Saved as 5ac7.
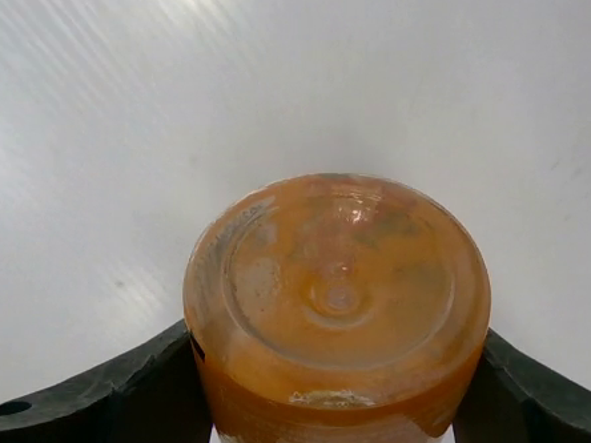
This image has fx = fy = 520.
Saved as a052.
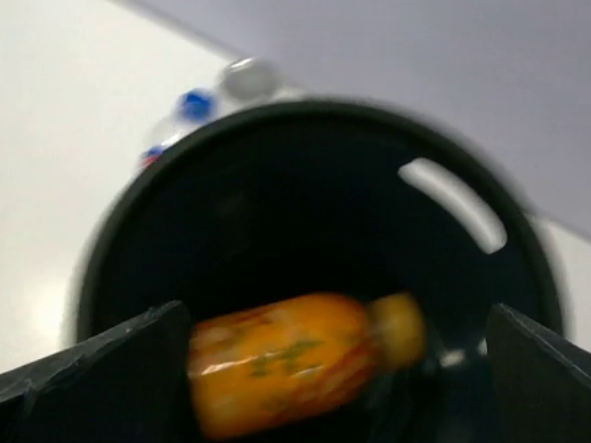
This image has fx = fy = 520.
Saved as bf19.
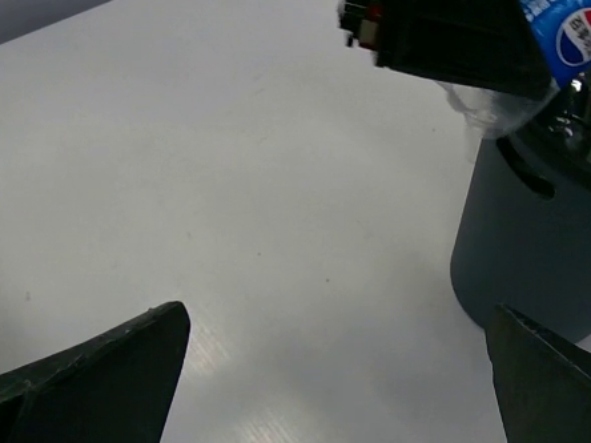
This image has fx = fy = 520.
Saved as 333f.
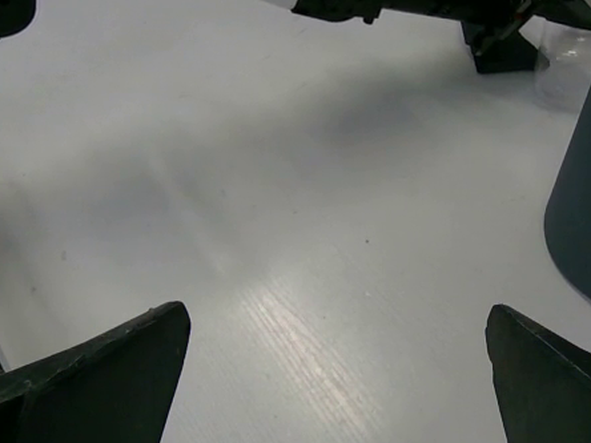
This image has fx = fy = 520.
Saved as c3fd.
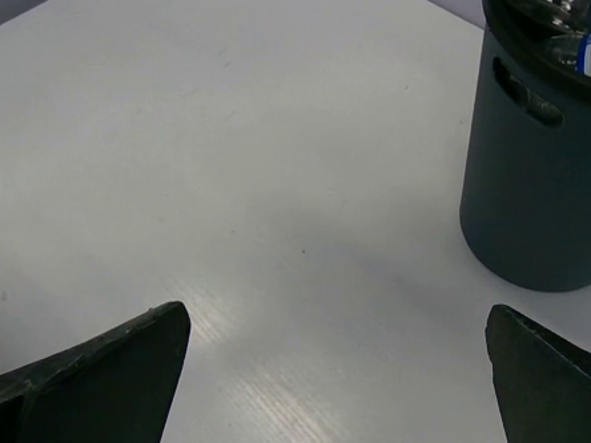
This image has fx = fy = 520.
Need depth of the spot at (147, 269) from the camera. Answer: Roughly 52.1 centimeters
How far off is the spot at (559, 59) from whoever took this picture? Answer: Roughly 29.5 centimeters
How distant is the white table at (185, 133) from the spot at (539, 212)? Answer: Roughly 40.4 centimeters
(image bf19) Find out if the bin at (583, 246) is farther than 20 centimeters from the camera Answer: Yes
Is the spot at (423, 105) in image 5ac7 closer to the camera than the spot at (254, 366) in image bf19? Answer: Yes
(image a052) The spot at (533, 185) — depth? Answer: Roughly 44.5 centimeters
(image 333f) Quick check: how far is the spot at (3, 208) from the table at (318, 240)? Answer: Roughly 32.6 centimeters
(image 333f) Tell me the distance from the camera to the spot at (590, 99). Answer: Roughly 31.9 centimeters
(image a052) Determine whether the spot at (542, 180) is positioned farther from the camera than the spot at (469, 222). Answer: Yes
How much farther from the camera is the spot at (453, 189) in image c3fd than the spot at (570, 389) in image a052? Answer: 44.0 centimeters
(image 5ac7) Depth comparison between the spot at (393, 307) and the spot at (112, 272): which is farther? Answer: The spot at (112, 272)
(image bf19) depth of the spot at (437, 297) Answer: Roughly 49.8 centimeters
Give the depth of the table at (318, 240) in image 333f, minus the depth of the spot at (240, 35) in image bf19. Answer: -27.4 centimeters
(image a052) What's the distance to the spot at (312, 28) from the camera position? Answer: Roughly 44.6 centimeters
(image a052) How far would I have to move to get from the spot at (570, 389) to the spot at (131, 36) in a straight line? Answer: Roughly 57.8 centimeters
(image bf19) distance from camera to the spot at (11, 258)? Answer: Roughly 55.2 centimeters
